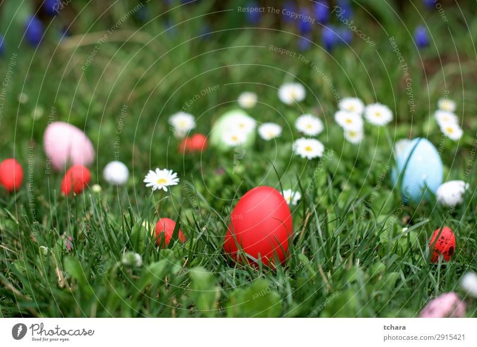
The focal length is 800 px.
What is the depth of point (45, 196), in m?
0.662
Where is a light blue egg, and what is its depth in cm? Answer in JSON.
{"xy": [418, 169], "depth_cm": 64.0}
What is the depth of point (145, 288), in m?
0.535
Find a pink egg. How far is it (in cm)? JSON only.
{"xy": [67, 146], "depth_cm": 70.4}
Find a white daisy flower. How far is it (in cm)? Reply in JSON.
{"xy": [161, 179], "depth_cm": 61.5}
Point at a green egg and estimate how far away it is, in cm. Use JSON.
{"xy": [229, 126], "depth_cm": 74.4}
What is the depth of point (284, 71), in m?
0.882
